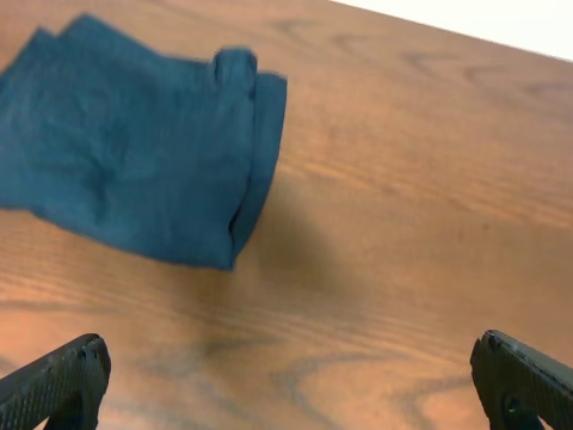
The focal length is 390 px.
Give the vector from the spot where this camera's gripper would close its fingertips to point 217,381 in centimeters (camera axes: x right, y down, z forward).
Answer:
(-5.8, 10.6, 23.0)

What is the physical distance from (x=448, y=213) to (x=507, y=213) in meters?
0.081

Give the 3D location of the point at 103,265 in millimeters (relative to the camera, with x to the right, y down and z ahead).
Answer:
(-168, 46, 355)

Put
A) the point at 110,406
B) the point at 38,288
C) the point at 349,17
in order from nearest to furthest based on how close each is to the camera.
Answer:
the point at 110,406 < the point at 38,288 < the point at 349,17

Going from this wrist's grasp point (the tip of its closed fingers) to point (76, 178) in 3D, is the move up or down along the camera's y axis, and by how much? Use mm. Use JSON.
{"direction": "up", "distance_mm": 67}

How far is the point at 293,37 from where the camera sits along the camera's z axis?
55.3 cm

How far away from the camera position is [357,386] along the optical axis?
0.341 metres

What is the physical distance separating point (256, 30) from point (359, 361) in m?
0.453

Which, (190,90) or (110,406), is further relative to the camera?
(190,90)

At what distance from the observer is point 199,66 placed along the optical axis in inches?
17.91

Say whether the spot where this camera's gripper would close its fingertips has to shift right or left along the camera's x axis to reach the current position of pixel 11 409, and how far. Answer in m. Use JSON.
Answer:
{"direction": "left", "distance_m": 0.045}

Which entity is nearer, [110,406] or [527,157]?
[110,406]

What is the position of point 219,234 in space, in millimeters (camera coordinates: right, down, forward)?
(-61, 18, 351)

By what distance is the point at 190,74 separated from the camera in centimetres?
45.1

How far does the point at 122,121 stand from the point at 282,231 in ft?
0.651

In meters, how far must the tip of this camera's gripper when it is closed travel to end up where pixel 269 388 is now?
0.261

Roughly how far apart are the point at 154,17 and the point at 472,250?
506 mm

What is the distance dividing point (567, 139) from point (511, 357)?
606 millimetres

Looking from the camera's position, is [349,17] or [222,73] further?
[349,17]

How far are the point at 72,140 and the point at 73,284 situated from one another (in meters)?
0.133

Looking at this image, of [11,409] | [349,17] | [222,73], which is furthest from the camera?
[349,17]

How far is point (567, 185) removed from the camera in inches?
19.86

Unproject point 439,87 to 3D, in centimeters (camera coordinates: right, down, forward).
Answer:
(22.1, -18.3, 55.5)

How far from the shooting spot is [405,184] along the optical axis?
45.9 centimetres

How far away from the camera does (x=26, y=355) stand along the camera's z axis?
0.310 m

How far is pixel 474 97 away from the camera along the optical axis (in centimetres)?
55.7

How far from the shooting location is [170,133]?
0.408 meters
